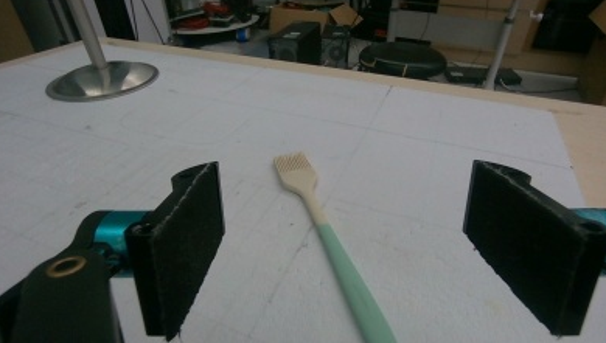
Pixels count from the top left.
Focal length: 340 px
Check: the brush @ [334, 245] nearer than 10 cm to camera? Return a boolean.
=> false
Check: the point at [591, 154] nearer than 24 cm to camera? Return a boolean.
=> false
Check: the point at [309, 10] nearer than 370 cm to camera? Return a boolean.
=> true
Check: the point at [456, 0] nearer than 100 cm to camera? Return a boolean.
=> false
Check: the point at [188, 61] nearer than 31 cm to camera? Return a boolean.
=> false
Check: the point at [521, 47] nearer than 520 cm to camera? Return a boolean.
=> true
